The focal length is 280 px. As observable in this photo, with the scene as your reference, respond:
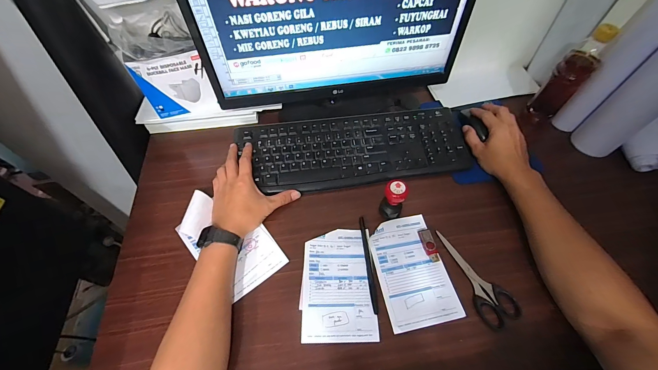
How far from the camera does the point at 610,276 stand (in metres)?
0.35

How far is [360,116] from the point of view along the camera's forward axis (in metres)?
0.57

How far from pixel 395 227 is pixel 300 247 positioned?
0.16 meters

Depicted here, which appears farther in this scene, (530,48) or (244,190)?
(530,48)

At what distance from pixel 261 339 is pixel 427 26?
540mm

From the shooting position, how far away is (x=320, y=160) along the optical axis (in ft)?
1.71

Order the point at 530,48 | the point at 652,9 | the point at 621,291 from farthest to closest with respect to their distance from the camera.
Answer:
the point at 530,48, the point at 652,9, the point at 621,291

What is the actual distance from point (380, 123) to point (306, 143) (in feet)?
0.50

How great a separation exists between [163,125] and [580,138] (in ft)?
2.83

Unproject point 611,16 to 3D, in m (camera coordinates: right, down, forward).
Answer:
(0.499, -0.298, 0.496)

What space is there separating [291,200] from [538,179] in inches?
16.10

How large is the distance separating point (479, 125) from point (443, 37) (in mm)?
184

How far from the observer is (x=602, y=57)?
498mm

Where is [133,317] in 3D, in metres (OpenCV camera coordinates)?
(-0.273, 0.185, 0.394)

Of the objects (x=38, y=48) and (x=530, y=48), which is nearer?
(x=38, y=48)

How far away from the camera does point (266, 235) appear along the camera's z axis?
46.3cm

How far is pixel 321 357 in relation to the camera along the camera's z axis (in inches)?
14.61

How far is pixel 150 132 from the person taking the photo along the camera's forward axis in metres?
0.59

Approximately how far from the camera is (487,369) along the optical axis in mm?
363

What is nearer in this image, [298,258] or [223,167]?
[298,258]

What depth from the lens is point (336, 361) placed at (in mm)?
369

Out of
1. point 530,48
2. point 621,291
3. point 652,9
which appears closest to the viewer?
point 621,291

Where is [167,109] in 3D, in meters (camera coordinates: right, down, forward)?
(-0.309, -0.145, 0.537)
